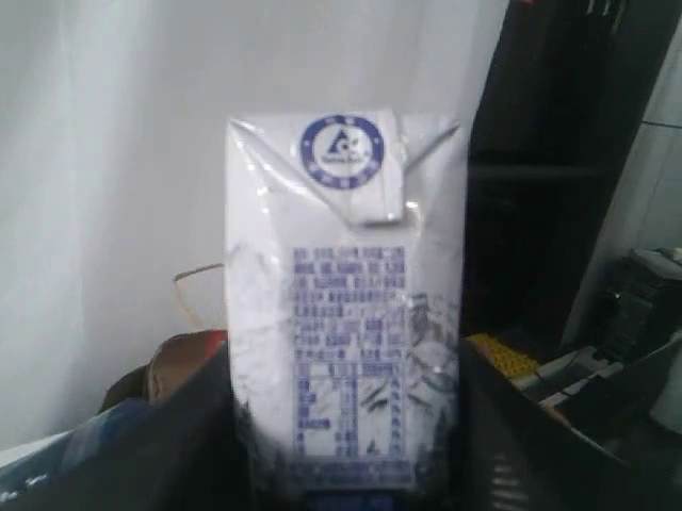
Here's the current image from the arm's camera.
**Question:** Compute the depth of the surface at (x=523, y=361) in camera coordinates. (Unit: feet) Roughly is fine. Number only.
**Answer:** 7

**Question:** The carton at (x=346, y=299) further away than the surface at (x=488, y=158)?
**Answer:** nope

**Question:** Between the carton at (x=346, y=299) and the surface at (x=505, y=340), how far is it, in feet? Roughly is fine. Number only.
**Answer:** 7

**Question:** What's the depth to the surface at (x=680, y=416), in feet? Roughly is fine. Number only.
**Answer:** 6

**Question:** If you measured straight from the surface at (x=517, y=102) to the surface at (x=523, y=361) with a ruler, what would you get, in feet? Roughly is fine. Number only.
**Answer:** 3

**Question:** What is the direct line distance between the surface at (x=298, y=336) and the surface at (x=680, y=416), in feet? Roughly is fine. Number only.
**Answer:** 7

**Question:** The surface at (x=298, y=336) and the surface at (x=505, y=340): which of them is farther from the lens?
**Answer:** surface at (x=505, y=340)

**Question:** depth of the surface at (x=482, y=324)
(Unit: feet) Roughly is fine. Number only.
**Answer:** 7

